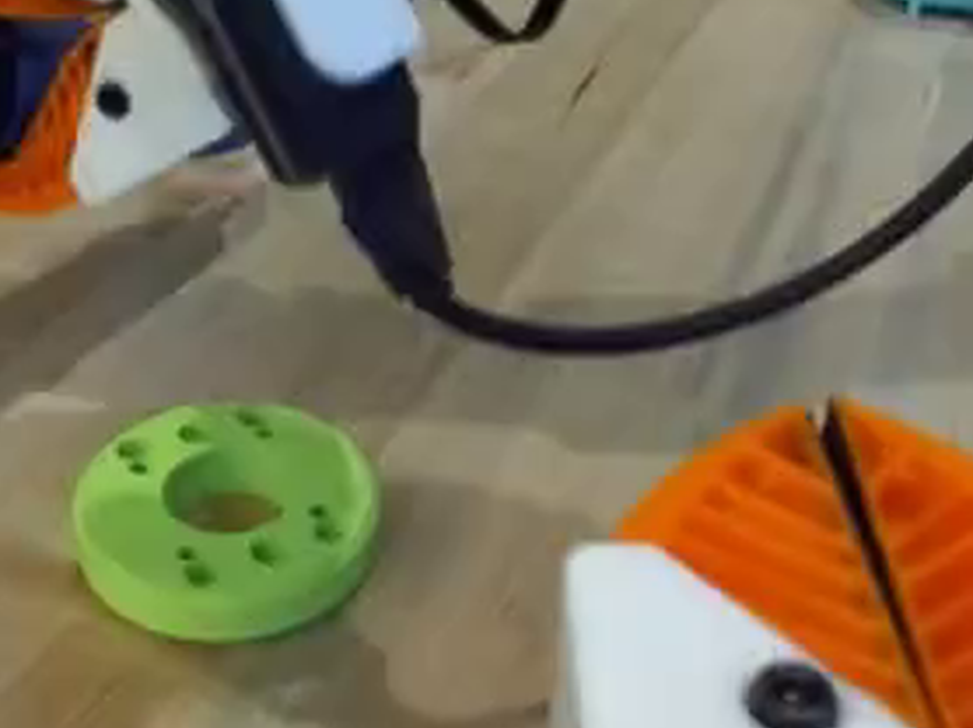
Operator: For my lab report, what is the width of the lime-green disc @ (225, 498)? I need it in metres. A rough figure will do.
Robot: Probably around 0.08 metres.
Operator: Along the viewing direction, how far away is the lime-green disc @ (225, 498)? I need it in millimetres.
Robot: It's about 394 millimetres away.
